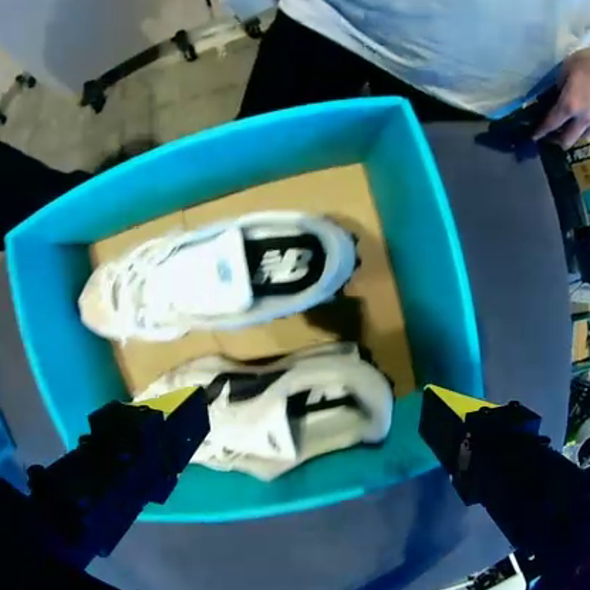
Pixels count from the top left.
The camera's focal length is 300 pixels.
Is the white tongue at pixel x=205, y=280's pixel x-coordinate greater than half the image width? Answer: no
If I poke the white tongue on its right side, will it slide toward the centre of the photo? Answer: no
